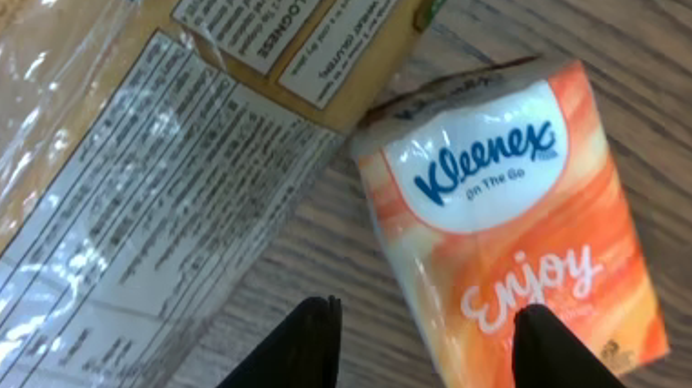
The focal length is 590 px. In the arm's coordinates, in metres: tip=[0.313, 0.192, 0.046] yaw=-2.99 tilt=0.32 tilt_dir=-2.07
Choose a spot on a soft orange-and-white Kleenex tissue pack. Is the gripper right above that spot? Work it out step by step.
Soft orange-and-white Kleenex tissue pack: at (481, 153)
Spot straight below the gripper: (404, 275)
Error right in the picture ≈ 0.016 m
Error up in the picture ≈ 0.024 m
Picture right, in the arm's axes = (cos(yaw), sin(yaw)) = (cos(-2.99), sin(-2.99)) = (-0.989, -0.151)
Picture up, in the arm's axes = (-sin(yaw), cos(yaw)) = (0.151, -0.989)
Move = error right * picture right + error up * picture up = 0.016 * (-0.989, -0.151) + 0.024 * (0.151, -0.989) = (-0.012, -0.026) m
Target = tip + move = (0.313, 0.192) + (-0.012, -0.026) = (0.301, 0.166) m
Length of the move = sqrt((-0.012)^2 + (-0.026)^2) = 0.029 m
Lined up (within 0.02 m)? 0.029 >= 0.02, so no
